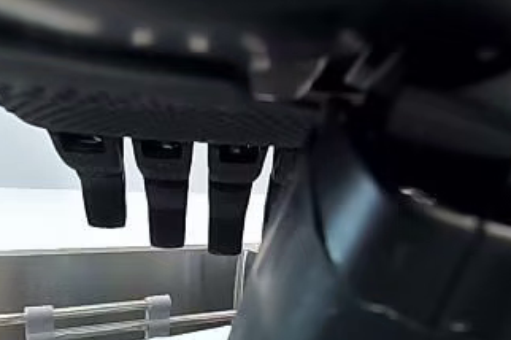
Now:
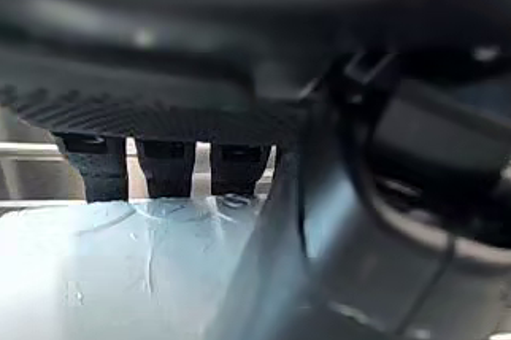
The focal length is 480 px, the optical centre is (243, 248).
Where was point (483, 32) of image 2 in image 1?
on the gripper
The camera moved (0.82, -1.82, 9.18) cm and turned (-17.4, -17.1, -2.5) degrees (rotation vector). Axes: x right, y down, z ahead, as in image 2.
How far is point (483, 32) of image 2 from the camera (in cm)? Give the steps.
Match in image 1: it moves with the camera, so can't triangulate
Depth ≈ 5.7 cm
